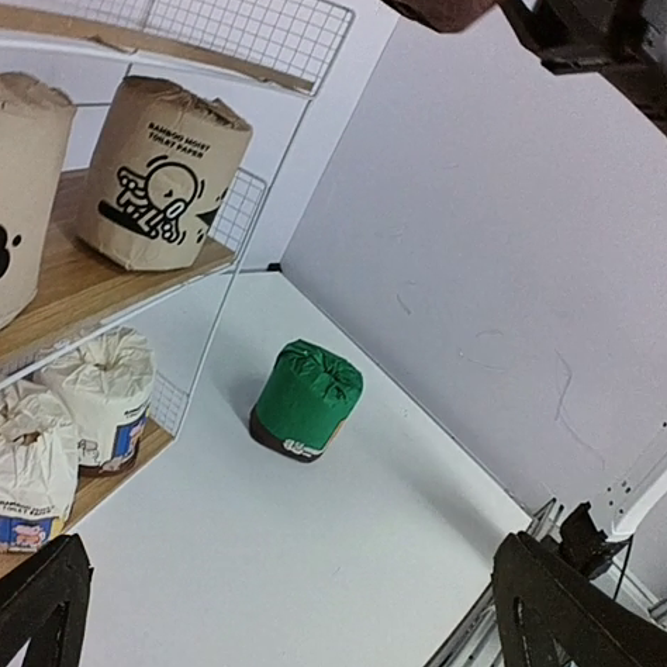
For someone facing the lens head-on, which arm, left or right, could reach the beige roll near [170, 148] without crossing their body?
right
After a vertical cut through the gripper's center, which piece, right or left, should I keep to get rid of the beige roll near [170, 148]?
right
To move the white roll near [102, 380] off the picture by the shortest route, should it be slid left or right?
left
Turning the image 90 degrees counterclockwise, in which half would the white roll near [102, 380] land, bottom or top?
bottom
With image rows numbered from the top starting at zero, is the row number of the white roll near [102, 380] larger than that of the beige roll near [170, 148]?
yes
